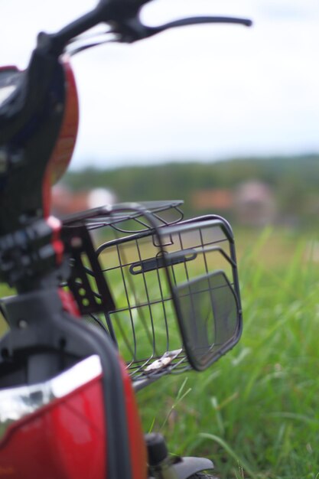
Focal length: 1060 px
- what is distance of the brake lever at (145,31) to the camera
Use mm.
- 1294 millimetres
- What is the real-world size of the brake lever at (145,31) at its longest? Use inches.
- 6.7 inches
